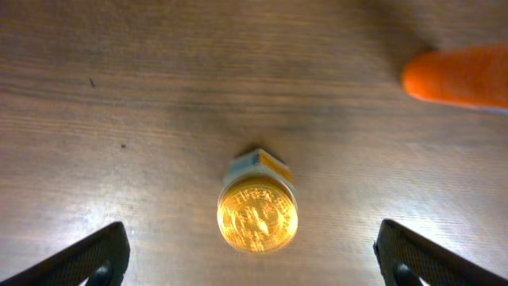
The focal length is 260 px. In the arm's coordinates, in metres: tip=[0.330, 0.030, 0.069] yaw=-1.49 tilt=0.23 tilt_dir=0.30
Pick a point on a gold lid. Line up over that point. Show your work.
Gold lid: pixel (258, 214)
Going straight down, the gripper lands at: (255, 202)
Gap right in the image ≈ 0.002 m
Gap up in the image ≈ -0.006 m
Image right, in the arm's axes = (cos(yaw), sin(yaw)) = (cos(-1.49), sin(-1.49)) = (0.081, -0.997)
Image up, in the arm's axes = (-sin(yaw), cos(yaw)) = (0.997, 0.081)
Move = gap right × image right + gap up × image up = 0.002 × (0.081, -0.997) + (-0.006) × (0.997, 0.081) = (-0.006, -0.002) m
Target = tip + move = (0.330, 0.030) + (-0.006, -0.002) = (0.324, 0.028) m
Distance to move = √((-0.006)² + (-0.002)²) = 0.006 m
Lined up already (within 0.02 m)? 0.006 < 0.02, so yes
